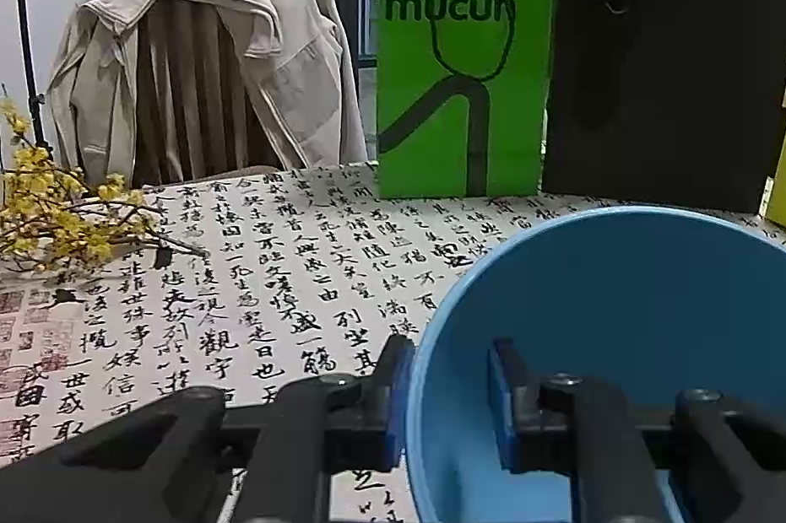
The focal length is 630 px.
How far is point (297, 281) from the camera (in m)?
0.53
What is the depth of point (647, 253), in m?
0.20
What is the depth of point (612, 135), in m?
0.67
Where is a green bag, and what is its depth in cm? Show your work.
Position in the image: (466, 5)
Edge pixels: (378, 64), (548, 67)
Span in pixels = sqrt((548 - 378)^2 + (67 - 64)^2) = 170 px
Physical span ≈ 17.6 cm
Depth = focal length * physical span / span in pixels = 630 * 17.6 / 170 = 65.2 cm
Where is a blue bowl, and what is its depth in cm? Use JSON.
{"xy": [658, 302], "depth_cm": 20.2}
